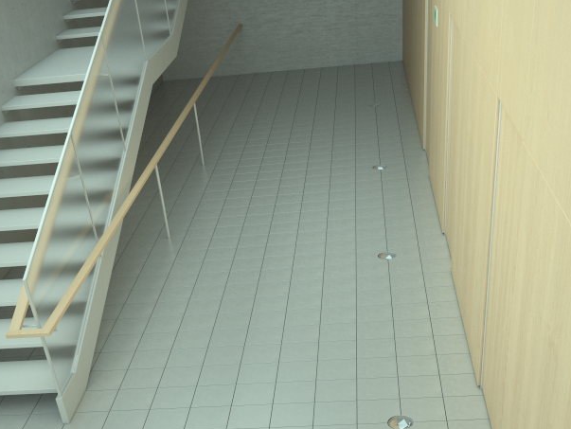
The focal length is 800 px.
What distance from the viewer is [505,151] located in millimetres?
5193

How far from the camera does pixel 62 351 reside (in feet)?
20.4

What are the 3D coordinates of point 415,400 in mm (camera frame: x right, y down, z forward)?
(975, 1323, 5949)

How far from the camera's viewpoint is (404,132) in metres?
12.7

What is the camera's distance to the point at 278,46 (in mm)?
17429

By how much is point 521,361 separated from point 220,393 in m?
2.74

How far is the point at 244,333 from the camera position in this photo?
723 centimetres

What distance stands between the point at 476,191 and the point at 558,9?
2.56 m

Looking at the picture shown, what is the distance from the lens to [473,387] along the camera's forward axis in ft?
19.8

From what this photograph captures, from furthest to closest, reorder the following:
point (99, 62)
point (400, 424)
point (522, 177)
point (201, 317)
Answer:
point (99, 62) → point (201, 317) → point (400, 424) → point (522, 177)

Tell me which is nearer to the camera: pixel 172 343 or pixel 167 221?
pixel 172 343

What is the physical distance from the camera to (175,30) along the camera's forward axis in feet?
38.2

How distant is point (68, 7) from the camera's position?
40.8 ft

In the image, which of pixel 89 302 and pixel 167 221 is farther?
pixel 167 221

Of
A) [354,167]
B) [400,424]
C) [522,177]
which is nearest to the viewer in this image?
[522,177]

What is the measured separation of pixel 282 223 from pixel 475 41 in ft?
12.6

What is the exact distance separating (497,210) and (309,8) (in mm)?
12304

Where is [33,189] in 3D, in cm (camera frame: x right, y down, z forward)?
(-245, -22, 840)

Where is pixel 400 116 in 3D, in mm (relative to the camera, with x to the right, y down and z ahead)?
(1754, -1395, 13535)

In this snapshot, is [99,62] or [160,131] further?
[160,131]

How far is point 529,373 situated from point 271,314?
3.73m

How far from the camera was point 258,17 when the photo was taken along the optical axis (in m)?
17.3

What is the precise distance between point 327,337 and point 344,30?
36.5ft
